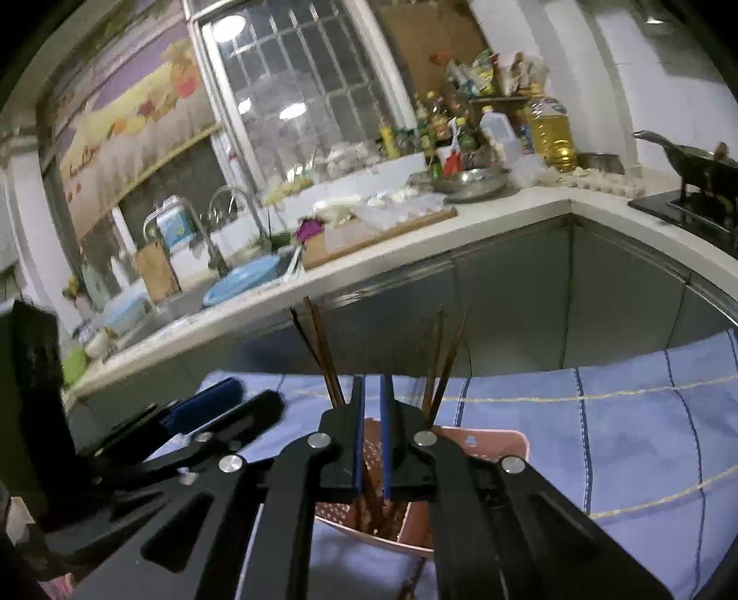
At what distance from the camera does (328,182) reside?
3.175 feet

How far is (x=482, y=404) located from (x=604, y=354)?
1.895ft

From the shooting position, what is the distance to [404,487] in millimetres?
66

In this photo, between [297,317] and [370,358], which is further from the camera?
[370,358]

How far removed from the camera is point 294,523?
0.161ft

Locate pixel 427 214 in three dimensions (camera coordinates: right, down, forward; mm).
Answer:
(135, -241, 643)

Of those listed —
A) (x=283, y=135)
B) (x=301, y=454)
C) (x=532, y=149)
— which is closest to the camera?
(x=301, y=454)

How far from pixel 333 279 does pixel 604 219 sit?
0.640 meters

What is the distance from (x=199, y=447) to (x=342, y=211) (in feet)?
3.020

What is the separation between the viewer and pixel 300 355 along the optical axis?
2.209 ft

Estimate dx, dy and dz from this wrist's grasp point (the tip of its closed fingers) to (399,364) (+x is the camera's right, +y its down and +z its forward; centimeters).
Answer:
(6.9, 8.6, 57.7)

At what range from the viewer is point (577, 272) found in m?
0.640

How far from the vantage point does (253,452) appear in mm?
364

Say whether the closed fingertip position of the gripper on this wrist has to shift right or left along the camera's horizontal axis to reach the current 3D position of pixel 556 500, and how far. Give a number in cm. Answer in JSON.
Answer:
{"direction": "right", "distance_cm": 4.6}

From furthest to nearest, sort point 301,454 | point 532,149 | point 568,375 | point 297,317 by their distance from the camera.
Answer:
point 532,149 → point 297,317 → point 568,375 → point 301,454

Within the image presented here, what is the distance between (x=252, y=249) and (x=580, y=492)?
1.113 metres

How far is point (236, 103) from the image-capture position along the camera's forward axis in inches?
34.33

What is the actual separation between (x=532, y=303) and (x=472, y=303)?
0.200 metres

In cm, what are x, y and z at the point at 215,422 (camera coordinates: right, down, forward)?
(-7.2, 4.9, 11.0)

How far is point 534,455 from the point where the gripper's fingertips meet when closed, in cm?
24.5

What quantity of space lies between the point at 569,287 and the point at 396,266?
541mm

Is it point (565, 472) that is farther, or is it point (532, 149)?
point (532, 149)

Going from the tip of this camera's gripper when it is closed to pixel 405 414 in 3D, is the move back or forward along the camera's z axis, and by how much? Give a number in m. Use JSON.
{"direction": "back", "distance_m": 0.036}

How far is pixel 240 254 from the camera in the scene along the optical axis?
99.8cm

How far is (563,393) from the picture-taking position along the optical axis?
29.3cm

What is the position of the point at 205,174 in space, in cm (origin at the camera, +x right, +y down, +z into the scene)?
(-70.7, -60.3, 95.2)

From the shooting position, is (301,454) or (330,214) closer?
(301,454)
